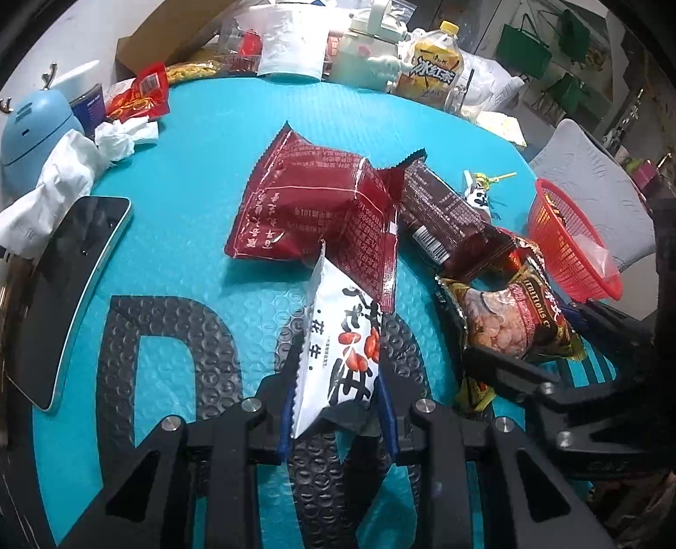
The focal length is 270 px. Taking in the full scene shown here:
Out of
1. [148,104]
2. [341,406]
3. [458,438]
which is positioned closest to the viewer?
[458,438]

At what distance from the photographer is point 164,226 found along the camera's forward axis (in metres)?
0.14

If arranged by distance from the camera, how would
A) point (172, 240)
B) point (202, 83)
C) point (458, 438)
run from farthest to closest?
point (202, 83) > point (172, 240) > point (458, 438)

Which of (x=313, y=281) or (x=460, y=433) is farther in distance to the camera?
(x=313, y=281)

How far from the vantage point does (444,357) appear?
0.481 feet

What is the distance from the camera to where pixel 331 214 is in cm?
12.8

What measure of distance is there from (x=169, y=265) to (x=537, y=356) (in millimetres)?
222

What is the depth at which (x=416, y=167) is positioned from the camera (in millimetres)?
184

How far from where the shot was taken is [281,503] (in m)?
0.08

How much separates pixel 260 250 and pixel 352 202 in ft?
0.17

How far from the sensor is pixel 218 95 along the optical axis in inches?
9.96

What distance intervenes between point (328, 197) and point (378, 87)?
343 mm

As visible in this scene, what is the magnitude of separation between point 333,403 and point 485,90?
1.866ft

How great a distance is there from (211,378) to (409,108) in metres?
0.42

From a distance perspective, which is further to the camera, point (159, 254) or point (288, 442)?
point (159, 254)

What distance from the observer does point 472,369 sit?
0.371 feet

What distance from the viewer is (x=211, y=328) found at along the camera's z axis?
12.2 centimetres

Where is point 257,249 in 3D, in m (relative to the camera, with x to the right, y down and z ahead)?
(-0.040, -0.013, 0.129)

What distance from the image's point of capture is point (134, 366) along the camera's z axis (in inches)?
3.83

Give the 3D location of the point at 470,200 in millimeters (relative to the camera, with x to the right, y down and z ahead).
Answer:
(110, -63, 199)

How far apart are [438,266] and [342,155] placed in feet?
0.28

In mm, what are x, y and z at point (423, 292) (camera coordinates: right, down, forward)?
(56, 11, 170)

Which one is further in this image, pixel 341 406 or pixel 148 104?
pixel 148 104
